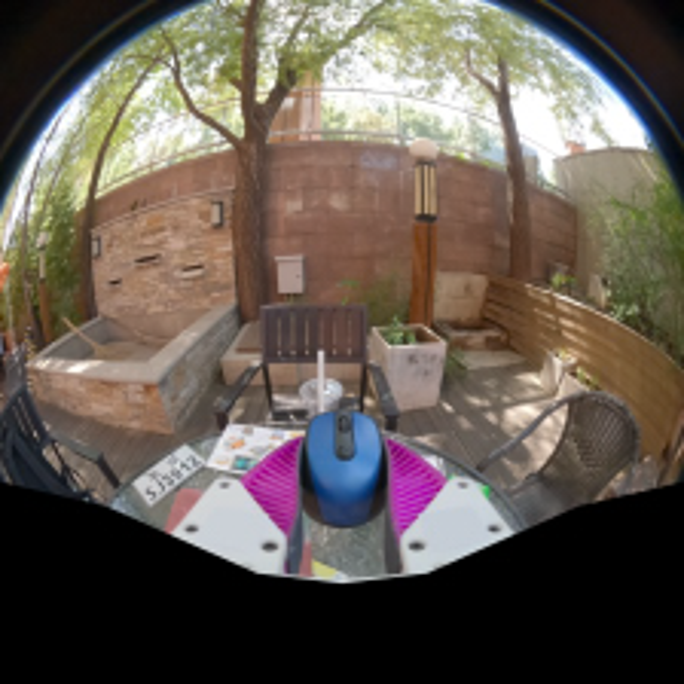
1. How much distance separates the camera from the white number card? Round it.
17 inches
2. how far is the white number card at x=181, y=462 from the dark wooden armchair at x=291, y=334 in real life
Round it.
31 inches
